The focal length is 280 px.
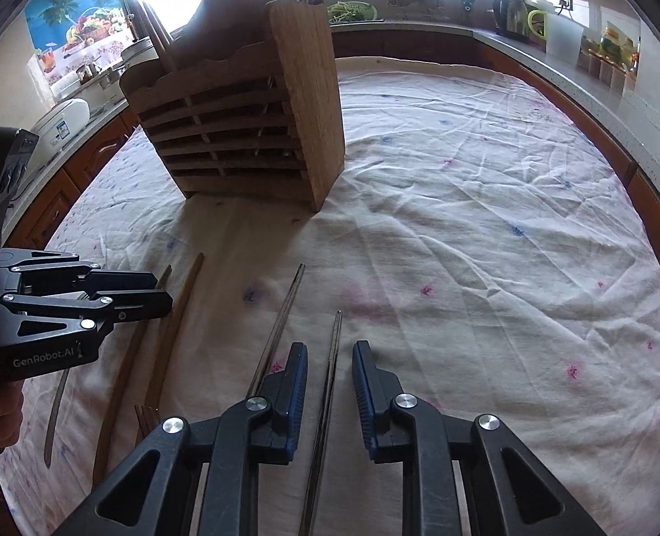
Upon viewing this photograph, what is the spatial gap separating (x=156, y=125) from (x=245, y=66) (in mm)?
105

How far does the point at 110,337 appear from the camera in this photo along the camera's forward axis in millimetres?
149

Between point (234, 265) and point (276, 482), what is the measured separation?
127 millimetres

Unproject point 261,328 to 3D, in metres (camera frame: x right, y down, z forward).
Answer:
(-0.036, 0.032, 0.140)

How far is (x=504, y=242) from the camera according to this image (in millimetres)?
147

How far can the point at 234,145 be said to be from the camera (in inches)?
6.32

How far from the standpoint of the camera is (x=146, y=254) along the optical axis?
19.2 cm

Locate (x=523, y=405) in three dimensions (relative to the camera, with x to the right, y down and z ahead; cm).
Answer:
(9.0, 6.2, 9.3)

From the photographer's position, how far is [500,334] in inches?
4.57

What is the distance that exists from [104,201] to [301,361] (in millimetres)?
375

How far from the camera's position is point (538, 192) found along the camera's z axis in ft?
0.55

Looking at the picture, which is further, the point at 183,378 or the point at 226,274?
the point at 226,274

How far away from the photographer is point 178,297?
15.9 centimetres

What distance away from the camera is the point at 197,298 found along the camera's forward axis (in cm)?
15.7

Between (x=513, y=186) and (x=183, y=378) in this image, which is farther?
(x=513, y=186)

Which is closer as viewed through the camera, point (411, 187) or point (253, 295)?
point (253, 295)

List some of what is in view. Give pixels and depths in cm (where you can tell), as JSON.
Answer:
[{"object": "fork", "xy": [145, 421], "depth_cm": 11.3}, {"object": "thin utensil", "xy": [55, 416]}, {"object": "white floral tablecloth", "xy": [478, 250], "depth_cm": 14.7}]

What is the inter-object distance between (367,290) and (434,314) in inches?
1.47
